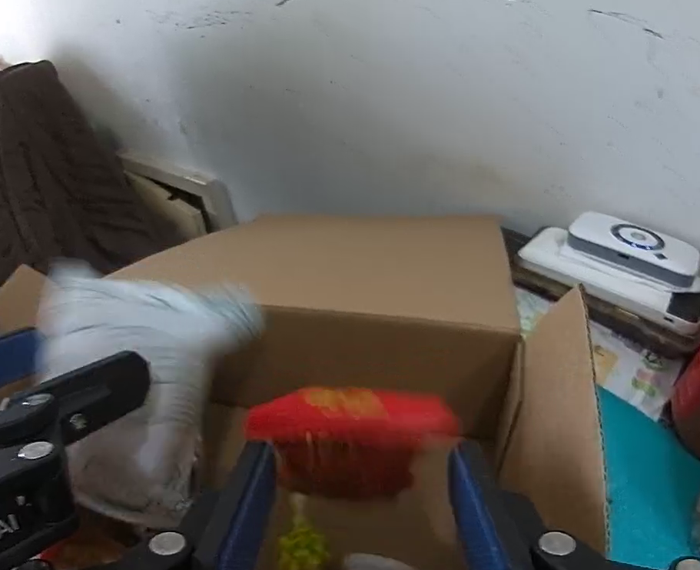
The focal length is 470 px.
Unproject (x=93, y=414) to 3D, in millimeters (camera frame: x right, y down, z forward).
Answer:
(-68, 32, 108)

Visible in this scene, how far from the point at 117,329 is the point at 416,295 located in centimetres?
12.6

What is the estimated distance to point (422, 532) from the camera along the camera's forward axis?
0.198 metres

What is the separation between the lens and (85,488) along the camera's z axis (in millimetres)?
129

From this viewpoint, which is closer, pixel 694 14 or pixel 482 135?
pixel 694 14

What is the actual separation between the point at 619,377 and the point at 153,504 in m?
0.262

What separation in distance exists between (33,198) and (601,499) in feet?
2.316

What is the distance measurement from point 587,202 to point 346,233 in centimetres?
19.0

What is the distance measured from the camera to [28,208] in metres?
0.546

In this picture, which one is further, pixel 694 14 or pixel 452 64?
pixel 452 64

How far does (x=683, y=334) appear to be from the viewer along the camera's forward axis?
0.795 ft

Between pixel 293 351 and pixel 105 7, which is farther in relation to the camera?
pixel 105 7

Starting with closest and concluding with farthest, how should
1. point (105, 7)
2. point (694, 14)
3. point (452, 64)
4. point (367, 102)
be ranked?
point (694, 14) < point (452, 64) < point (367, 102) < point (105, 7)

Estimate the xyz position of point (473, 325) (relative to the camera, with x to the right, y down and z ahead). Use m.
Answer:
(0.049, 0.016, 0.183)

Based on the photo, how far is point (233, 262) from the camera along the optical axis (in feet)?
0.899

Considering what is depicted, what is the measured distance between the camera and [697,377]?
20.5 cm

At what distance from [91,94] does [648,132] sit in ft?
3.430

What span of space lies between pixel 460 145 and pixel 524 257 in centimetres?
12.9

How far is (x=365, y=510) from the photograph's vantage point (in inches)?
8.30

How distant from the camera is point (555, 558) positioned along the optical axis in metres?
0.064

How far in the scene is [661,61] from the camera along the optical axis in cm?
23.2

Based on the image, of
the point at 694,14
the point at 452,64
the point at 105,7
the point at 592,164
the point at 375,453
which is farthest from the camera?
the point at 105,7

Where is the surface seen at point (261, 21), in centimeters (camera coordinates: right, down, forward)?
(-9.7, -28.8, 45.3)
